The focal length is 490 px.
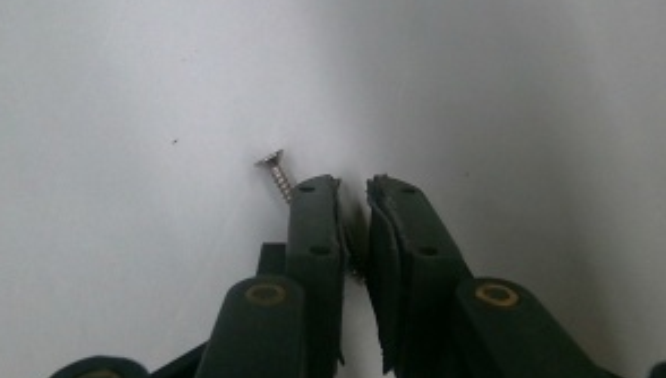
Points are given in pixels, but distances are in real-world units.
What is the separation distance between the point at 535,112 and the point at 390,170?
3.7 centimetres

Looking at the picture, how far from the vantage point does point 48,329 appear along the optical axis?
0.10 meters

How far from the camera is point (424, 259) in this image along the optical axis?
0.07 m

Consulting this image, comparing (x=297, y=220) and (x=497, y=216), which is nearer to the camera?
(x=297, y=220)

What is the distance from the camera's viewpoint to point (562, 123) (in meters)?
0.12

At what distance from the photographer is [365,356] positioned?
0.356 feet

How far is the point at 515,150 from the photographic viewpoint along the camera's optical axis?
11.6 centimetres

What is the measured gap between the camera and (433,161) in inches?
4.50

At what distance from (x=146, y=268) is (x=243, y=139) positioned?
36 mm

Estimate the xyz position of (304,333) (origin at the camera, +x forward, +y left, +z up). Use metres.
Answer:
(0.062, 0.004, -0.019)

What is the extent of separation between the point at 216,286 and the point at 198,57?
0.172 ft

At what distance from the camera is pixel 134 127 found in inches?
4.34

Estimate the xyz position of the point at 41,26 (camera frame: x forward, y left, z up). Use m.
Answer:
(0.111, 0.067, 0.037)

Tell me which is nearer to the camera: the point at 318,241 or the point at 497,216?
the point at 318,241

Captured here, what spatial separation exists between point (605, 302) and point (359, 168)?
6.4cm

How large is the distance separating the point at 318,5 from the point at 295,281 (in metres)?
0.07

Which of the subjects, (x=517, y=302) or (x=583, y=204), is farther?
(x=583, y=204)

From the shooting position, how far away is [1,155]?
0.11 metres

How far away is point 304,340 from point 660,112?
4.17 inches

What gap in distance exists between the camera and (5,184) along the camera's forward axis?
107mm

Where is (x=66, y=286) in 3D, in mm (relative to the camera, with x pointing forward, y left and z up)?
(106, 59, -22)
